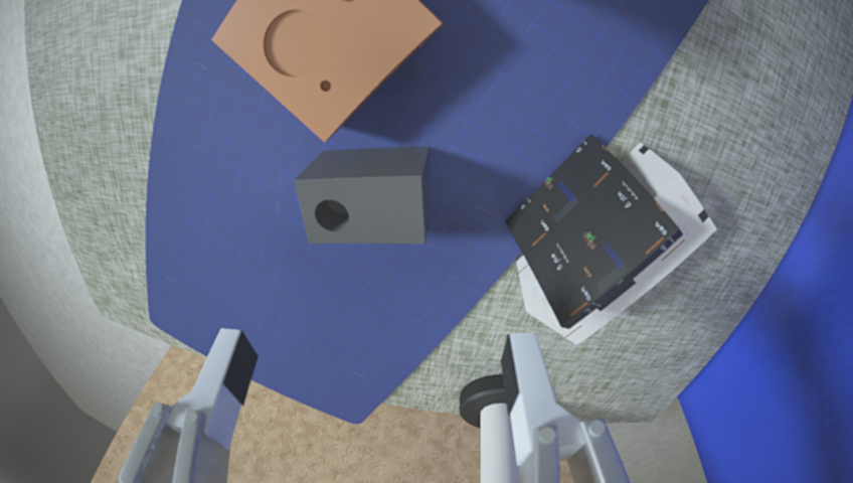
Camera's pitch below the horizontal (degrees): 57 degrees
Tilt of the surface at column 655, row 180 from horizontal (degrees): 90 degrees
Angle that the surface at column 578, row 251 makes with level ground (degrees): 67 degrees
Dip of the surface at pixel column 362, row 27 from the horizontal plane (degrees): 0 degrees
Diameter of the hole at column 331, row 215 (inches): 1 inch
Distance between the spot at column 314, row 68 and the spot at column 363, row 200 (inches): 3 inches
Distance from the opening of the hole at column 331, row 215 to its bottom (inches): 1 inch
